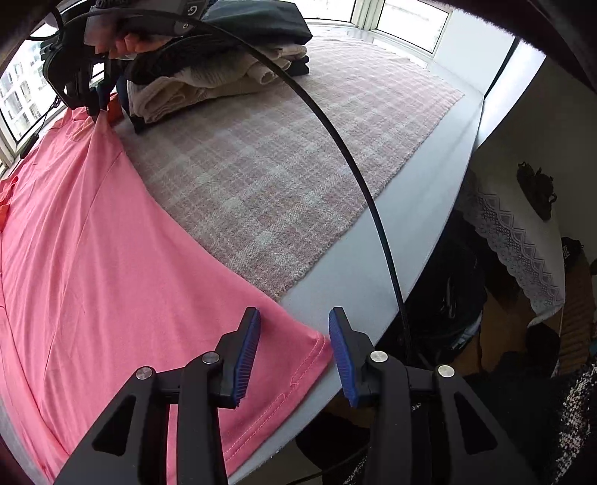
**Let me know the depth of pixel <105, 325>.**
Roughly 0.117 m.

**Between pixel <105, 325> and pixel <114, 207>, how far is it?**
Roughly 0.107 m.

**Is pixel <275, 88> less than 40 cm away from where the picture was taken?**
Yep.

